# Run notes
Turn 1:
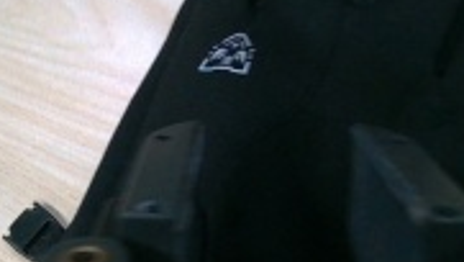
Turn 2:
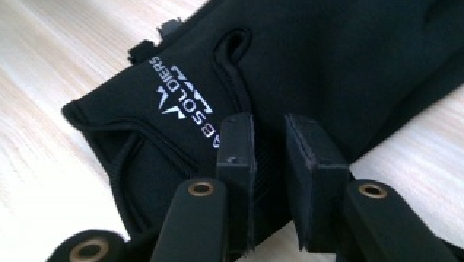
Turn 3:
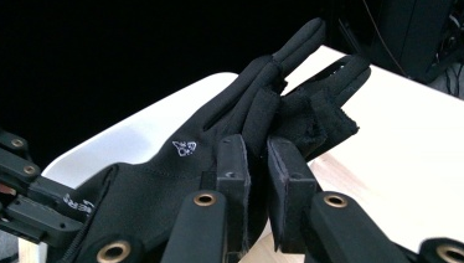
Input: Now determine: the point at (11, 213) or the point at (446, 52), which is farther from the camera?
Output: the point at (446, 52)
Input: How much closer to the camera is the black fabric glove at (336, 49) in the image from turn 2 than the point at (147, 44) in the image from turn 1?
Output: 3.1 inches
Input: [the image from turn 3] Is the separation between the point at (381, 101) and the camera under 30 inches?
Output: yes
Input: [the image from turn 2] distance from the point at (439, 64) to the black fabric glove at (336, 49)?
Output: 1.4 inches
